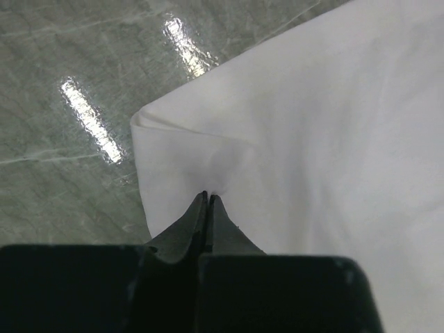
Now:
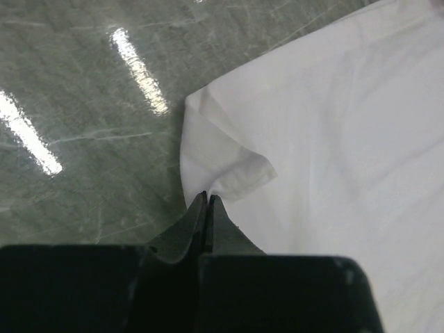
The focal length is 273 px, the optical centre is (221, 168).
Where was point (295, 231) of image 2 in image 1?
hidden
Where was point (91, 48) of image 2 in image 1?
[27, 57]
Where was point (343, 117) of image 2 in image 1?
[369, 128]
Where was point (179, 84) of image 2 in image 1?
[135, 94]
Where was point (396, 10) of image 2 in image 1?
out of view
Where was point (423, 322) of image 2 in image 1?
out of view
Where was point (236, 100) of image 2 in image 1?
[210, 111]
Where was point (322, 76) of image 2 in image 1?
[335, 74]
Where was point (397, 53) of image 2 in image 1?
out of view
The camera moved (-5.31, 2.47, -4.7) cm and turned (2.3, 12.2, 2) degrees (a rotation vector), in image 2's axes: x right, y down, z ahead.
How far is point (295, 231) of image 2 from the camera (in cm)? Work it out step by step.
Match in image 1: hidden, so can't triangulate
Depth by eye ≈ 24.7 cm
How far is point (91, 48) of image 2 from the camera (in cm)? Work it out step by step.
Match in image 1: (27, 57)
Lens distortion: small
Without the rotation = (27, 57) rotated by (-2.3, -12.2, -2) degrees = (-78, 57)
Shift in x = -78 - 91 = -169 px
Pixels from centre = -78 - 221 = -299 px
Depth = (focal length * move right - pixels from centre * move ahead) / shift = (273 * (-5.31) - (-299) * (-4.7)) / (-169) = (-1449.63 - 1405.3) / (-169) = -2854.93 / (-169) = 16.9 cm
